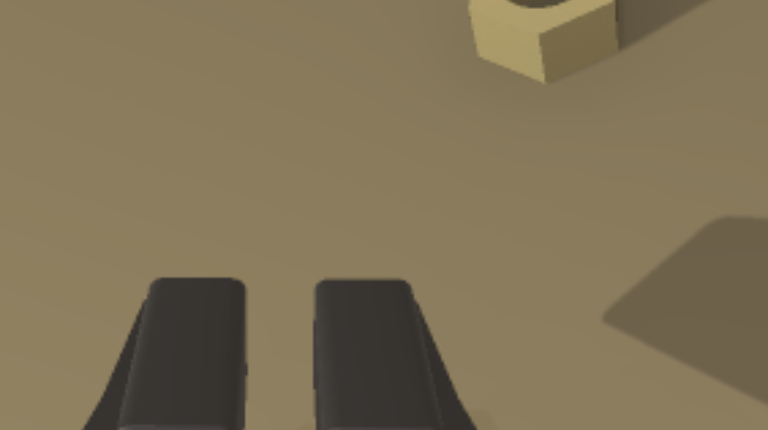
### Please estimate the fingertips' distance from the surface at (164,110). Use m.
0.074 m away.

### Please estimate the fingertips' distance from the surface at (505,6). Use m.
0.068 m away.

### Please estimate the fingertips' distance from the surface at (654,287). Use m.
0.052 m away.

